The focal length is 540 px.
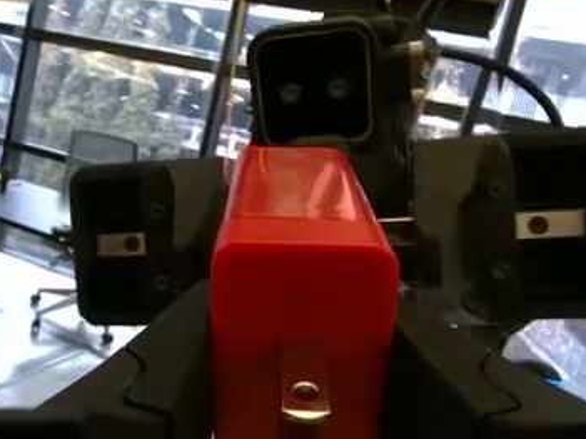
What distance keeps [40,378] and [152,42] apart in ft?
7.632

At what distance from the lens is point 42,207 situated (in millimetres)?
2374

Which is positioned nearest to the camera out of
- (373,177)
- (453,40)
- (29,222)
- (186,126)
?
(373,177)

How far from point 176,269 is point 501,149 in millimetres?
112

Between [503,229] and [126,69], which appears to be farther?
[126,69]

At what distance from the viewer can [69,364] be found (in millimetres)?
2696

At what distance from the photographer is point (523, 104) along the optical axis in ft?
10.022

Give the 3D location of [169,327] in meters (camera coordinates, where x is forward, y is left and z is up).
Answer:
(0.081, 0.019, -0.016)

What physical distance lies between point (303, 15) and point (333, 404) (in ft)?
11.543

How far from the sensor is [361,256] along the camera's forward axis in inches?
3.20

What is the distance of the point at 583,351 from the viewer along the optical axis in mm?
3232

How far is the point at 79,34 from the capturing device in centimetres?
379.3

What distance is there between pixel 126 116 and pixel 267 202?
3.876 m

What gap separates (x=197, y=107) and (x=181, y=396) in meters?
3.657

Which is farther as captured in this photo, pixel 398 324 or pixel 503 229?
pixel 503 229

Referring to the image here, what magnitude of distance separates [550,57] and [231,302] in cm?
345.9

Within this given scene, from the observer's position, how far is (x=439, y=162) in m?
0.176

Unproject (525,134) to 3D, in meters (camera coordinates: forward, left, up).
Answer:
(0.178, -0.072, 0.027)

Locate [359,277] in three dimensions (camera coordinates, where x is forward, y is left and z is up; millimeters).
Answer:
(82, -10, -9)

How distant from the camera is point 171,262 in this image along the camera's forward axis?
0.607 feet

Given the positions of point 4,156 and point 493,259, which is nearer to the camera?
point 493,259

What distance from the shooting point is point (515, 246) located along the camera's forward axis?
0.574 feet

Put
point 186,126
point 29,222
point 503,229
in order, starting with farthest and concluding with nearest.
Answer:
1. point 186,126
2. point 29,222
3. point 503,229
